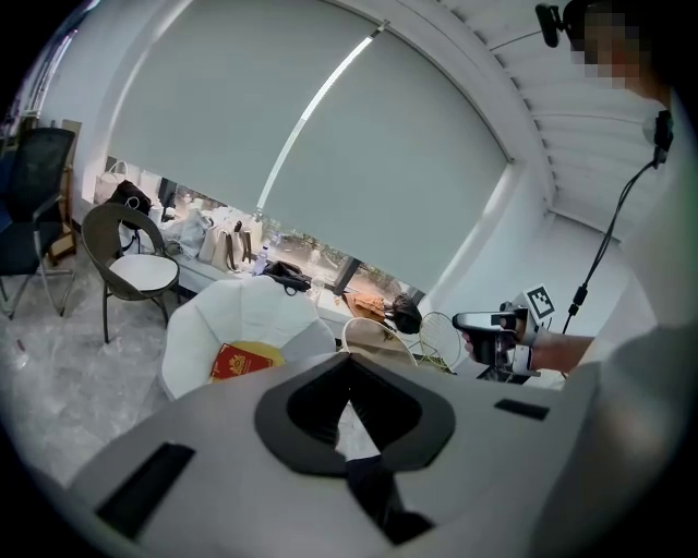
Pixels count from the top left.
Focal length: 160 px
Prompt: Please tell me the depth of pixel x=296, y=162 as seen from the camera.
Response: 89.6 centimeters.

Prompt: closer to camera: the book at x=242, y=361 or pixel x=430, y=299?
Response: The book at x=242, y=361.

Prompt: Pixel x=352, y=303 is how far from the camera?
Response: 138.9 centimeters.

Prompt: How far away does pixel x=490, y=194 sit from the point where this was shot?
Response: 127.7 centimeters.

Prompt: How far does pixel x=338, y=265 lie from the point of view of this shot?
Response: 167.7 centimeters.

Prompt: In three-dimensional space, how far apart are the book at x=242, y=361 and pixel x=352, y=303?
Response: 92.4 centimeters.

